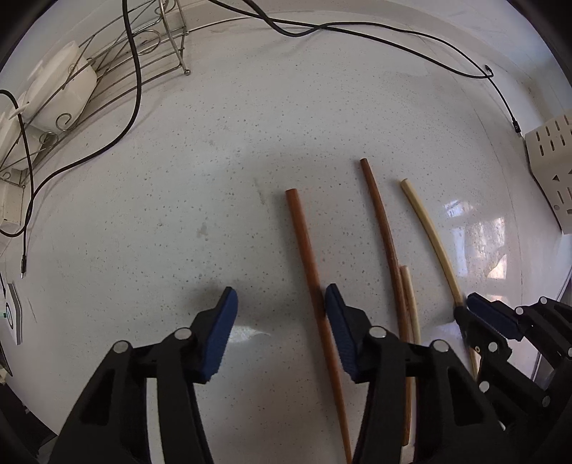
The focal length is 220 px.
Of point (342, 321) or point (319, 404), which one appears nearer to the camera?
point (342, 321)

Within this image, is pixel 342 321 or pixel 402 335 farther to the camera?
pixel 402 335

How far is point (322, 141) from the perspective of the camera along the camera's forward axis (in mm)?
136

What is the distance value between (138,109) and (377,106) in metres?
0.189

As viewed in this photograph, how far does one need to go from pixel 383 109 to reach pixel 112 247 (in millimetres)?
236

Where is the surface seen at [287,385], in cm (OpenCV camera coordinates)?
(0.3, 9.6, 12.2)

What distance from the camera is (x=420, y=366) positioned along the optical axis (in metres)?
0.061

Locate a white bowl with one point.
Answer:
[64,89]

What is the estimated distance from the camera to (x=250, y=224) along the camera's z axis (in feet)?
0.429

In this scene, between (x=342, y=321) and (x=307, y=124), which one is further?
(x=307, y=124)

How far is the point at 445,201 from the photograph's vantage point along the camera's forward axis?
0.435 feet

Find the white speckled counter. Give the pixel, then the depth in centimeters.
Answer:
(215, 161), 13.5 centimeters

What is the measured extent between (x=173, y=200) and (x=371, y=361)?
14.3cm

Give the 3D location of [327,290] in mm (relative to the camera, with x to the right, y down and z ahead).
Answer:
(24, 28, 115)

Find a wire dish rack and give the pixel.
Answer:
[118,71]

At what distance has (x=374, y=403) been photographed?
4.4 centimetres

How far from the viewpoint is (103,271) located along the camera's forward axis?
12.8cm

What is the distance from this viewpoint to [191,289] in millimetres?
127

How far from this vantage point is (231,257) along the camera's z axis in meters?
0.129

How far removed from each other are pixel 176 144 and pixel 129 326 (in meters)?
0.139
